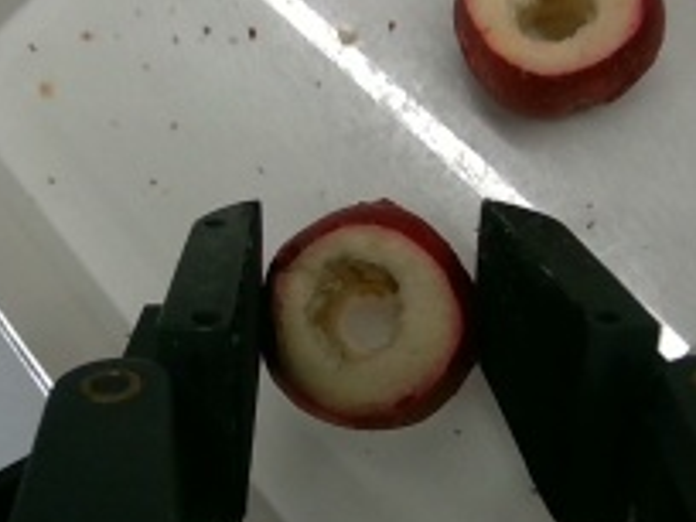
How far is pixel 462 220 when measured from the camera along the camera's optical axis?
0.412 feet

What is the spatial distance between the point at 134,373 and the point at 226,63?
0.278 ft

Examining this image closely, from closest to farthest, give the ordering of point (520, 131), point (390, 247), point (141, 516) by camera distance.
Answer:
point (141, 516), point (390, 247), point (520, 131)

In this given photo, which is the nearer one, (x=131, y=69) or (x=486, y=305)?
(x=486, y=305)

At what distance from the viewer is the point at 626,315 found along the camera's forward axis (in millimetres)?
69

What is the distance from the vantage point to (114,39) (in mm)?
142

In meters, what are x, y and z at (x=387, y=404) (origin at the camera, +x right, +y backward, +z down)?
(0.004, -0.082, 0.015)

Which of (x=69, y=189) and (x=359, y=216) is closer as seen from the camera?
(x=359, y=216)

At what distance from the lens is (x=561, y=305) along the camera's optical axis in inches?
2.90

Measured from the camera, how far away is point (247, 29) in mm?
137

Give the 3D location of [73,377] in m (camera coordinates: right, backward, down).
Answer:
(-0.025, -0.067, 0.010)

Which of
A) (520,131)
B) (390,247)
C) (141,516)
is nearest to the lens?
(141,516)

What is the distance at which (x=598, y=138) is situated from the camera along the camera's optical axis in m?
0.124

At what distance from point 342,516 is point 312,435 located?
0.014 m

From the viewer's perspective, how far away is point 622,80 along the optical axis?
11.0cm

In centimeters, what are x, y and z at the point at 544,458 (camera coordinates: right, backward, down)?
(2.0, -7.8, 2.0)

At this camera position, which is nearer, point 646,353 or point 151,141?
point 646,353

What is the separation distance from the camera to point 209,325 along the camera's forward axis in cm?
6.9

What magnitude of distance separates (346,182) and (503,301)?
5.0 cm

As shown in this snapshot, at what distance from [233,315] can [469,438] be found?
0.204ft

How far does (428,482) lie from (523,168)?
53mm

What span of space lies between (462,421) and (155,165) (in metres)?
0.071

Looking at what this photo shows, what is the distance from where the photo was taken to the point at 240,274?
78 millimetres
